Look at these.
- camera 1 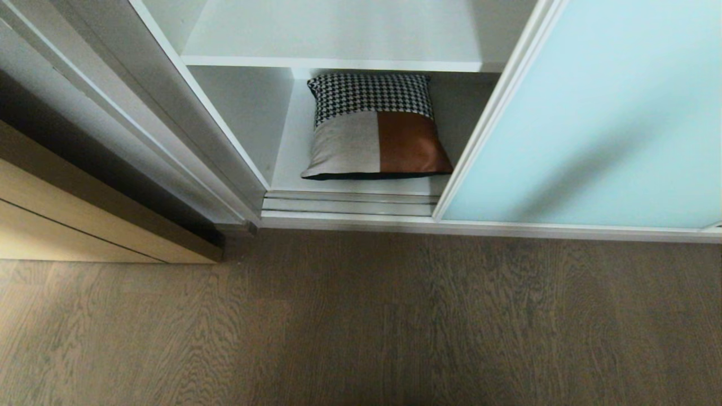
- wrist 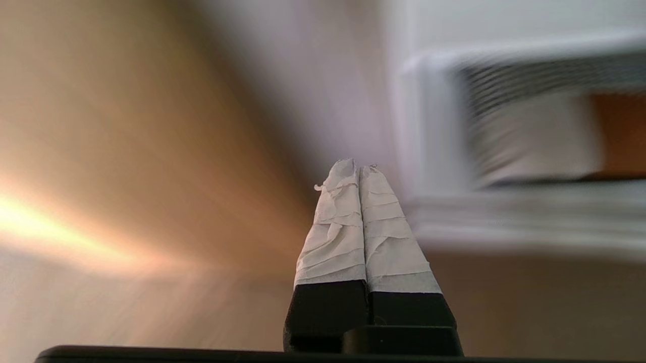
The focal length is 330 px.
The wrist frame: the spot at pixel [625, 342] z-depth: 0.654 metres.
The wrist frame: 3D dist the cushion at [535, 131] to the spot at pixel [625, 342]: 0.457 metres.
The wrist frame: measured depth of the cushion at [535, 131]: 0.703 metres.
